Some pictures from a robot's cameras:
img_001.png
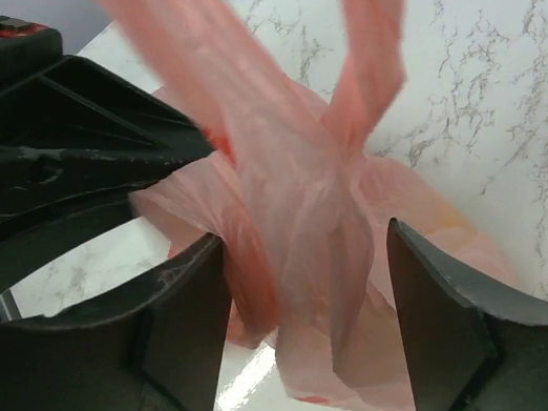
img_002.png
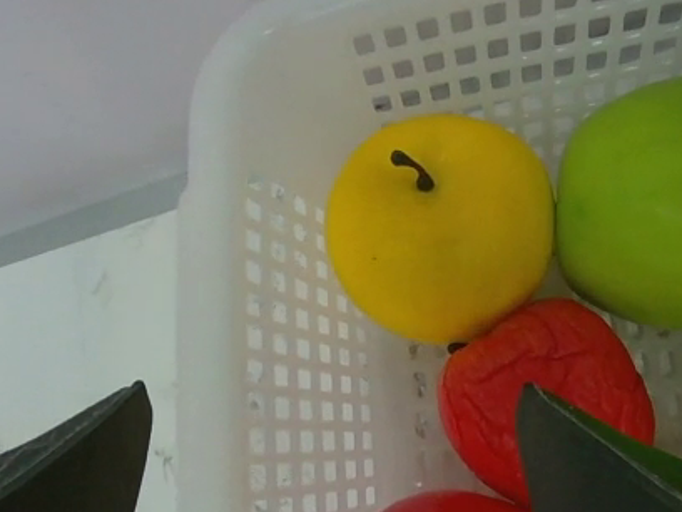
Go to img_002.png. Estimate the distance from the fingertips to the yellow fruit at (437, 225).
It's 0.079 meters.
